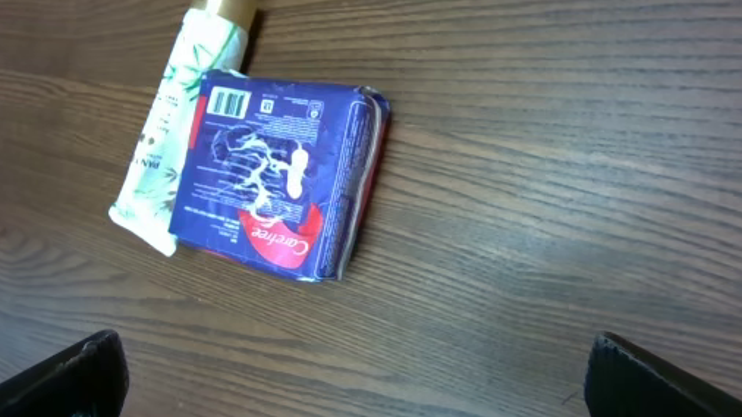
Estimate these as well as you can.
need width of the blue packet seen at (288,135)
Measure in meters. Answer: 0.125 m
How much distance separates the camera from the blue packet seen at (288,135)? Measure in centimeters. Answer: 29.4 cm.
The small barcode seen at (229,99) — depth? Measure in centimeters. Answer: That's 31.4 cm.
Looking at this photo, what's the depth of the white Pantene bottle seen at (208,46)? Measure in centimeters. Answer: Close to 34.8 cm.
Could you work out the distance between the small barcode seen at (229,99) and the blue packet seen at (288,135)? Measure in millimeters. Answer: Roughly 54 mm.
